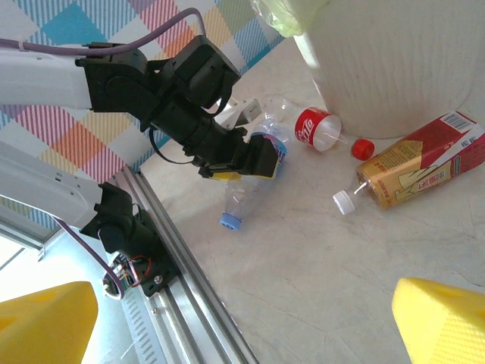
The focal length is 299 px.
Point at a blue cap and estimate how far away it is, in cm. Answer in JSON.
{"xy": [230, 220], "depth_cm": 46.0}
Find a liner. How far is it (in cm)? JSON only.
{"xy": [291, 18], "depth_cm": 35.2}
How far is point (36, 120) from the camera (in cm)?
64.1
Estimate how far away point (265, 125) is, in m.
0.61
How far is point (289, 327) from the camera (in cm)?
36.5
